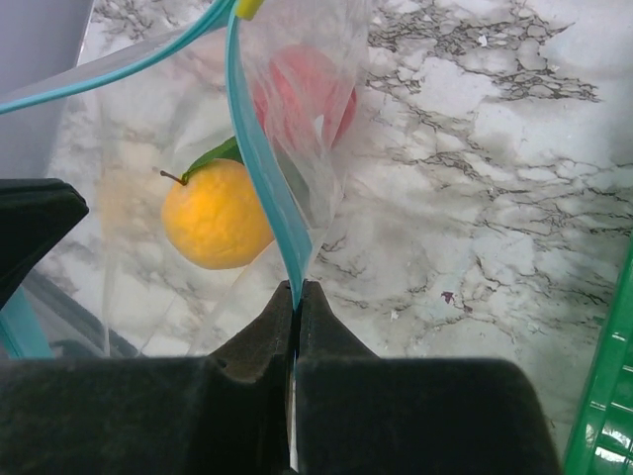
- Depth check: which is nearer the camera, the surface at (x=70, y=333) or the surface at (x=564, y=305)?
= surface at (x=564, y=305)
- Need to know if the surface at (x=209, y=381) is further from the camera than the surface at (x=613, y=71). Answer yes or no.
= No
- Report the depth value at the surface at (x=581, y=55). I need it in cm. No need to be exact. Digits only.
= 27
